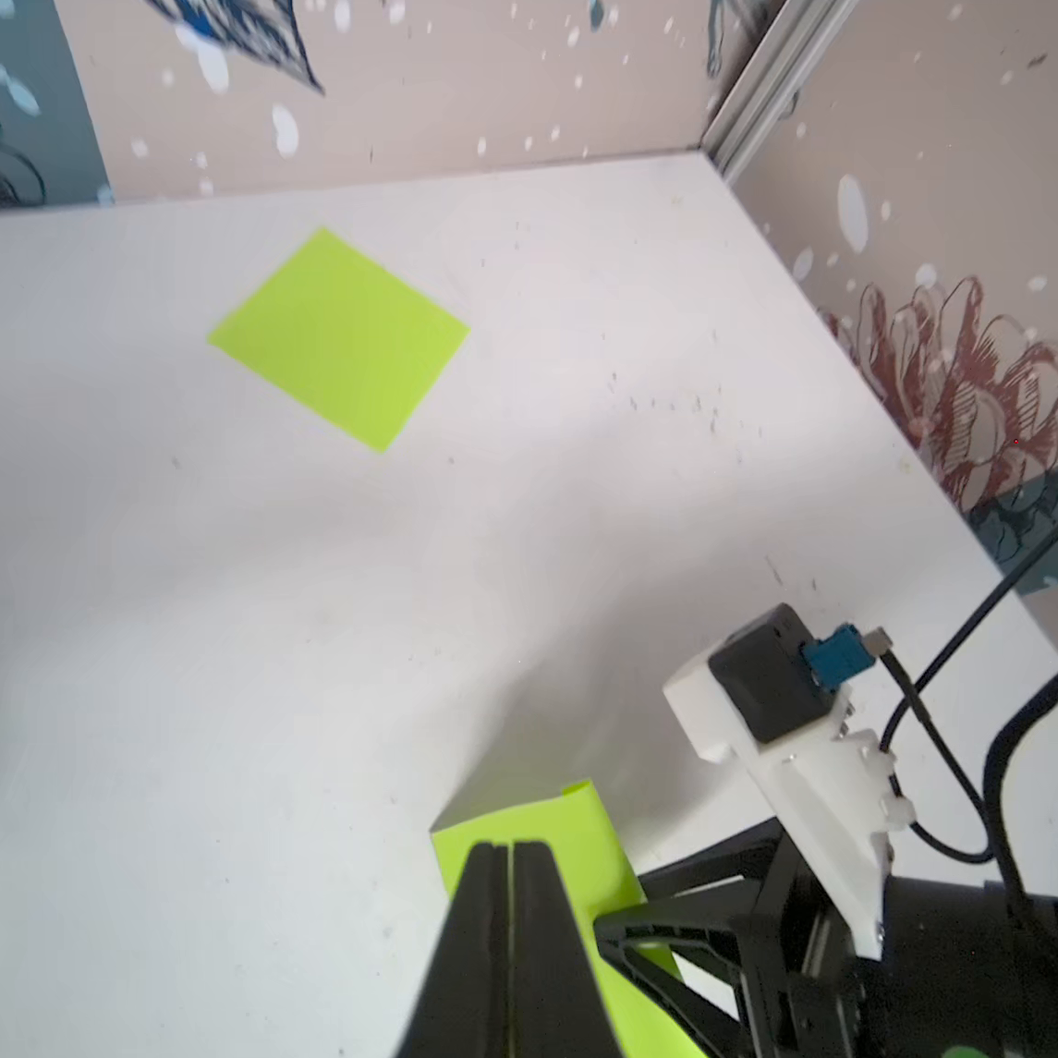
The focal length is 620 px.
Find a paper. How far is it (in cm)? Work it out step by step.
Pixel: (336, 330)
Edges: (264, 283), (427, 392)
Size in pixels = sqrt((427 - 264)^2 + (392 - 283)^2) = 196 px
Physical size: about 11.8 cm
Distance from the camera = focal length * physical size / size in pixels = 620 * 11.8 / 196 = 37.3 cm
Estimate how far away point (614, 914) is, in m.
0.243
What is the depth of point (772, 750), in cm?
19.4
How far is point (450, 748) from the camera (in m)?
0.310
